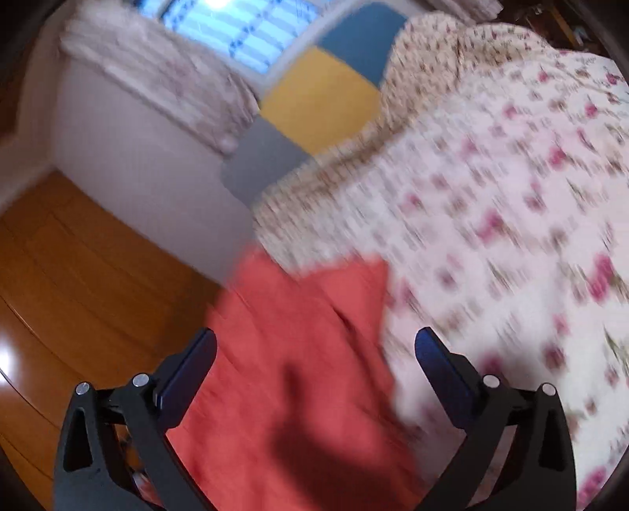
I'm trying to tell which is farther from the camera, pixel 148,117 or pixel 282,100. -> Pixel 148,117.
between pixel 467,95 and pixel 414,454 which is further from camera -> Pixel 467,95.
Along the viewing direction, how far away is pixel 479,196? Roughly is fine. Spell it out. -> Eighteen centimetres.
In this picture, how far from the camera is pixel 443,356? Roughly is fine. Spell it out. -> Eight centimetres.
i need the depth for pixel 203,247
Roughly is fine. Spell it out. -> One hundred sixty-seven centimetres.
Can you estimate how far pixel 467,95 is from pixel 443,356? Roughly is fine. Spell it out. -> Fifty-five centimetres.
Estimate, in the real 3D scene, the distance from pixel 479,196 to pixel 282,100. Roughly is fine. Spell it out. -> Ninety-one centimetres.
